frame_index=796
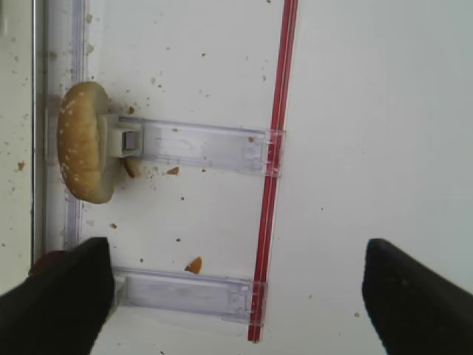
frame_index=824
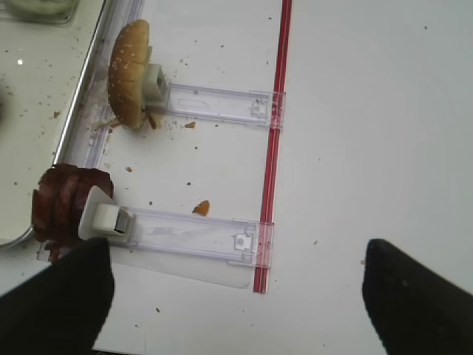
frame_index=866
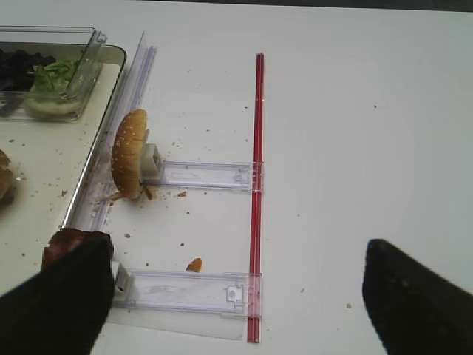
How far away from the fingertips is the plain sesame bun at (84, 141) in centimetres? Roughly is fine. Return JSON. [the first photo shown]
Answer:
{"estimate_cm": 14}
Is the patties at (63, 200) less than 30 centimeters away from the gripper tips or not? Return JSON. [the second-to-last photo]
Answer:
{"estimate": true}
